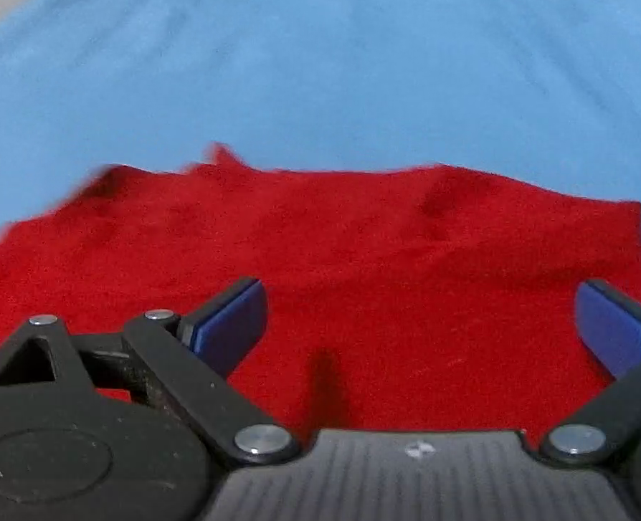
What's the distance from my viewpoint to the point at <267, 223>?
22.9 cm.
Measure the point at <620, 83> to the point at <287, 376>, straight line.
20.3 cm.
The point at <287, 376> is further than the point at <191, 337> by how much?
7.9 cm.
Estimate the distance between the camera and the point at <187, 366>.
8.2 cm.
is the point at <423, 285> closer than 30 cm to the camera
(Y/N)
Y.
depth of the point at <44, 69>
51.7 cm.
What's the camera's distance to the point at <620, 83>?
21.8 cm.
